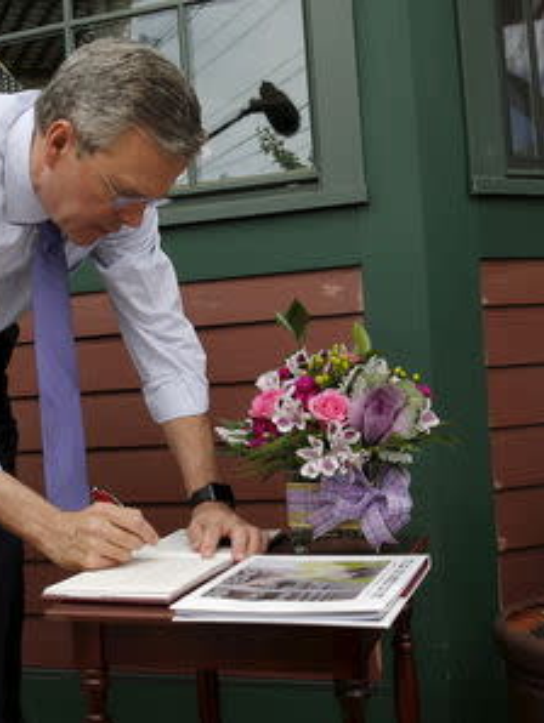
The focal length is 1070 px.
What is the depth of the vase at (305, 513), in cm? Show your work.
Endpoints: (282, 530), (359, 530)
Real size ≈ 14.6 cm
Apparent size = 359 - 282 = 77 px
Distance from the camera = focal length · real size / apparent size = 1070 · 14.6 / 77 = 202.9 cm
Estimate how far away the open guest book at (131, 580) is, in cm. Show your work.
Endpoints: (42, 596), (232, 558)
Real size ≈ 30.9 cm
Apparent size = √((232 - 42)² + (596 - 558)²) = 194 px
Distance from the camera = focal length · real size / apparent size = 1070 · 30.9 / 194 = 170.4 cm
